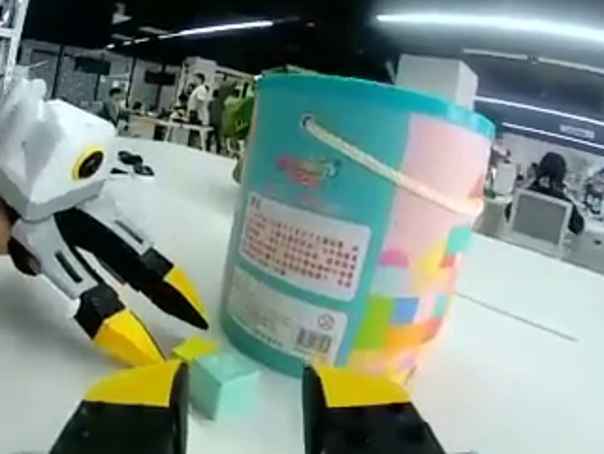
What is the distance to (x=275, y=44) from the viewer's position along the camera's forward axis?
546.9 centimetres

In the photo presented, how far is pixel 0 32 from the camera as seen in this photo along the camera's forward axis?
1464 millimetres

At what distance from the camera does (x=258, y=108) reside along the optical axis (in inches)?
11.12

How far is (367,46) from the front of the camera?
5.381 meters

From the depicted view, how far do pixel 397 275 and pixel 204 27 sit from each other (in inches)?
228.72

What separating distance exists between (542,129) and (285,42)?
14.464 ft

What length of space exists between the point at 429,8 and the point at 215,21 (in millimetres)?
3118

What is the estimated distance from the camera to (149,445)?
67 mm

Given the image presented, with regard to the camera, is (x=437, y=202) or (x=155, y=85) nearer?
(x=437, y=202)

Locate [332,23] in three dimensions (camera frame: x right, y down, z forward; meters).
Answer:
(0.494, -2.691, 4.800)

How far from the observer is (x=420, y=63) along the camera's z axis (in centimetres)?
527.6

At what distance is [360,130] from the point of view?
8.99 inches

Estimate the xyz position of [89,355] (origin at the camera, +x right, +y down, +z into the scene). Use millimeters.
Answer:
(-136, 89, 225)

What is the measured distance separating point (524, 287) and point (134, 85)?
6.282m

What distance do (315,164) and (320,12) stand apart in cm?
507.3

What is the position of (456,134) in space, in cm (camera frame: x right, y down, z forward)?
(9.9, -5.5, 23.2)

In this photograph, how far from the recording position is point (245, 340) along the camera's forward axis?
0.285 m

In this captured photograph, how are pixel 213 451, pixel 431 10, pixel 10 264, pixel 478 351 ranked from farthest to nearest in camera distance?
pixel 431 10, pixel 478 351, pixel 10 264, pixel 213 451

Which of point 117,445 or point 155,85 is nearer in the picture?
point 117,445

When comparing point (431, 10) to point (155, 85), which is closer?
point (431, 10)

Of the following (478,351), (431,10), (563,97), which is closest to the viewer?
(478,351)

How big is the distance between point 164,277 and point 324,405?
206mm

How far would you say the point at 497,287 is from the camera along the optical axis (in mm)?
592
